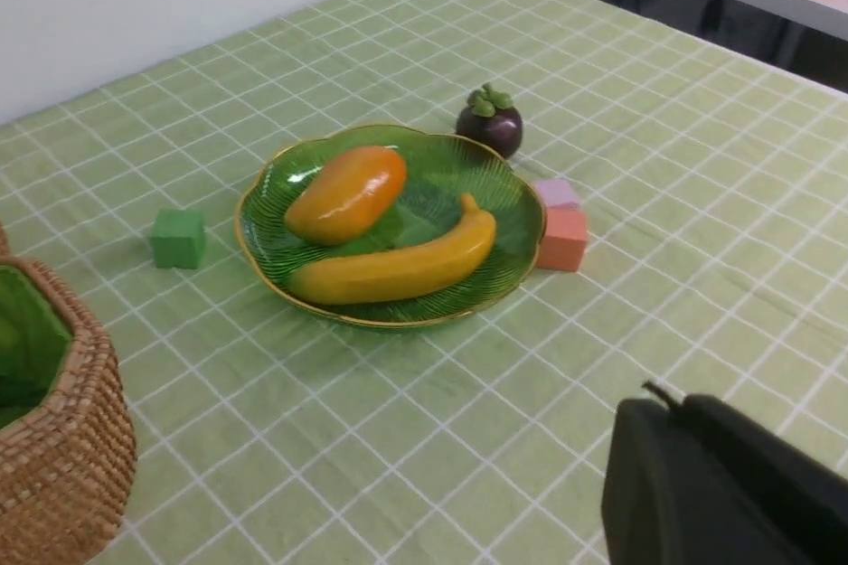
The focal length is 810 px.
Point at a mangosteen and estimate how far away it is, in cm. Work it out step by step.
Location: (487, 125)
Edge pixels: (466, 105), (522, 134)
Span in the image = √((522 − 466)² + (134 − 105)²) = 63 px
Real span ≈ 5.7 cm
Depth = focal length × real span ÷ span in the image = 810 × 5.7 ÷ 63 = 73.3 cm
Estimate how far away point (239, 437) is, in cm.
55.6
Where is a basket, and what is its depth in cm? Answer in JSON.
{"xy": [22, 500], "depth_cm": 41.6}
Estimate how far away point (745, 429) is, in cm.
10.2
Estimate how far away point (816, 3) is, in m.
1.066
